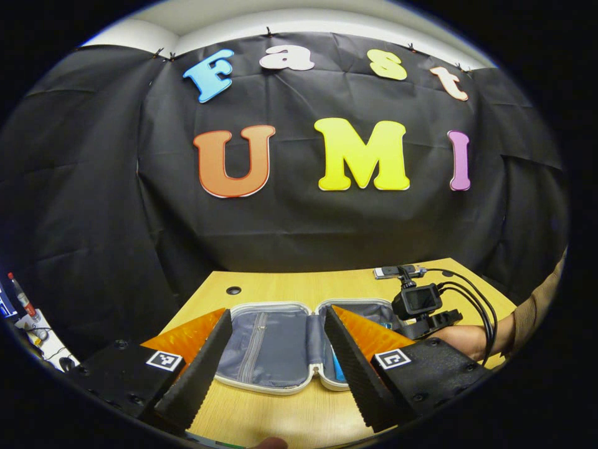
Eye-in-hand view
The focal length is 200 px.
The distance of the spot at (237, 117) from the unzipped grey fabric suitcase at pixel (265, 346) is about 77.7 cm.
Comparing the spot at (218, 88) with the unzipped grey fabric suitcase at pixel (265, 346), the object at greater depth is the spot at (218, 88).
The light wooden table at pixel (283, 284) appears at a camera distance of 63.7 cm.
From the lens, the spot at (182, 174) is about 61.2 cm away.
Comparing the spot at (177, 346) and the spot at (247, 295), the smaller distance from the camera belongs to the spot at (177, 346).
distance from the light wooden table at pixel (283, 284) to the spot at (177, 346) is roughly 58.7 cm
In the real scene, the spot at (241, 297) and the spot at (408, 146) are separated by 82.3 cm, point to point.
